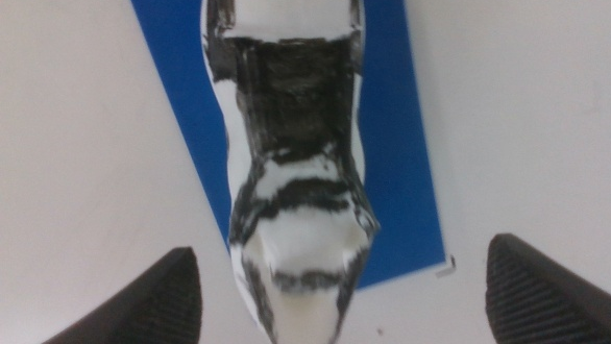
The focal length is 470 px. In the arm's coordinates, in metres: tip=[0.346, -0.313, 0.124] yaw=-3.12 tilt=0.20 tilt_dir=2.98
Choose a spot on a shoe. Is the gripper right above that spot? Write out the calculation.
Shoe: pixel (294, 167)
Going straight down, the gripper lands at: (335, 225)
Gap right in the picture ≈ -0.010 m
Gap up in the picture ≈ 0.014 m
Picture right, in the arm's axes = (cos(yaw), sin(yaw)) = (cos(-3.12), sin(-3.12)) = (-1.000, -0.022)
Picture up, in the arm's axes = (-sin(yaw), cos(yaw)) = (0.022, -1.000)
Move = gap right * picture right + gap up * picture up = -0.010 * (-1.000, -0.022) + 0.014 * (0.022, -1.000) = (0.010, -0.014) m
Target = tip + move = (0.346, -0.313) + (0.010, -0.014) = (0.356, -0.327) m
Length of the move = sqrt(0.010^2 + (-0.014)^2) = 0.017 m
Lined up (within 0.02 m)? 0.017 < 0.02, so yes
